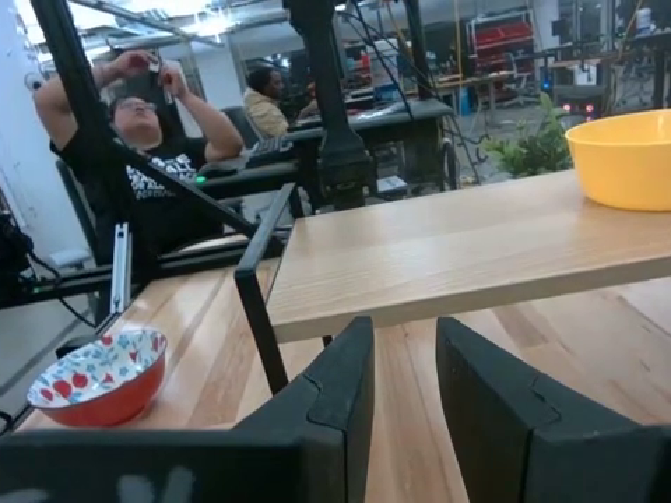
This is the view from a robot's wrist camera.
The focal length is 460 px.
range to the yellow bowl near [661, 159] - 0.266 m.
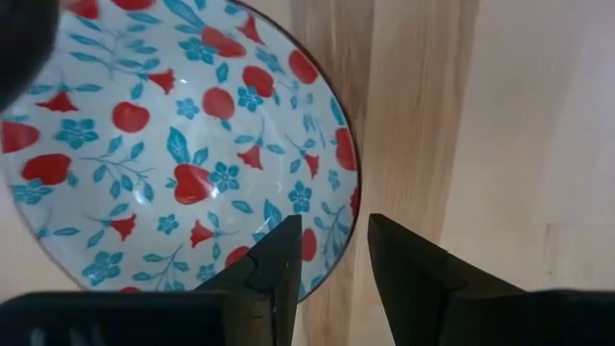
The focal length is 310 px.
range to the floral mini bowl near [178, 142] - 0.143 m.
